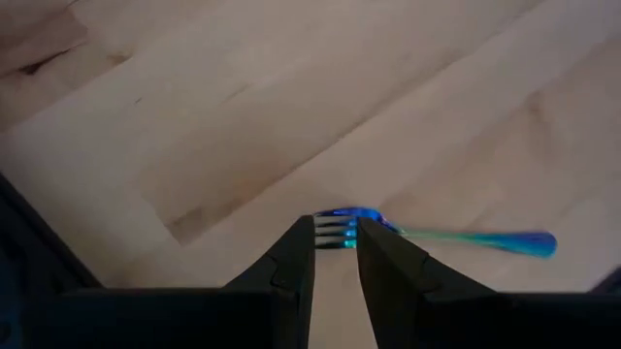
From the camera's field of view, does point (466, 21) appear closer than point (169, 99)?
No

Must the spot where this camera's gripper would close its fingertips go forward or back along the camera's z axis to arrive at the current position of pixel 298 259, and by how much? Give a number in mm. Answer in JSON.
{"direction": "back", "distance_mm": 38}

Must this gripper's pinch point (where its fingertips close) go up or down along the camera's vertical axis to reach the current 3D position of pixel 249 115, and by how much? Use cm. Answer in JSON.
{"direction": "up", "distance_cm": 5.3}

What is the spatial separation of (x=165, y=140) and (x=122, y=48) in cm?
4.8

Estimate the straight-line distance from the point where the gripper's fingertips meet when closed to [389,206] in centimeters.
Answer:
9.5

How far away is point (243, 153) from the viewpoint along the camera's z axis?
0.567 ft

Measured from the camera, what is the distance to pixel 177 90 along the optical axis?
16.1 cm

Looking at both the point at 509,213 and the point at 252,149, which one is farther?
the point at 509,213

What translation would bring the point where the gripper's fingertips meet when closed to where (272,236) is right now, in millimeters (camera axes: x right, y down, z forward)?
(-34, 15, 73)

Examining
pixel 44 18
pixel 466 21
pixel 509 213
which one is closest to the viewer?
pixel 44 18

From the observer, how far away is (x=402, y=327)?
6.8 cm

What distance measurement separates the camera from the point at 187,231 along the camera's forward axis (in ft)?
0.56

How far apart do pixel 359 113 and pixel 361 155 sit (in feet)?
0.08

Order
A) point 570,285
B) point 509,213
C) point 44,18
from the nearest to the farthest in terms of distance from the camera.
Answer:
point 44,18 < point 509,213 < point 570,285

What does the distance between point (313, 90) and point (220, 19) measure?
0.06 m

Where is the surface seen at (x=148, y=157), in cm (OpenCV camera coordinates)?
(-8.5, -1.0, 16.2)

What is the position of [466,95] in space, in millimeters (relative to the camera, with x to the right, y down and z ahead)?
(97, -52, 198)

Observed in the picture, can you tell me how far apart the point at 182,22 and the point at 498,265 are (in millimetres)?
251

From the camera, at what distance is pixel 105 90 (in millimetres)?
154

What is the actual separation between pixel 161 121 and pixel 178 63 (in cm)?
3.1

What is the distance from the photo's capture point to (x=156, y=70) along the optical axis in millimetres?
158

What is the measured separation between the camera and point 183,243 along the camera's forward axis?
172 mm

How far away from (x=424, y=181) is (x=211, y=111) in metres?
0.14

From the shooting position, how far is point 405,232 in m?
0.20

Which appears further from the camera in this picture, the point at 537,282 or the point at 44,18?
the point at 537,282

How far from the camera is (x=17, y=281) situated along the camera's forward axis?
13.9 cm

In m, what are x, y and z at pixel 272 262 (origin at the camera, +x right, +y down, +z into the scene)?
(-0.009, 0.019, 0.069)
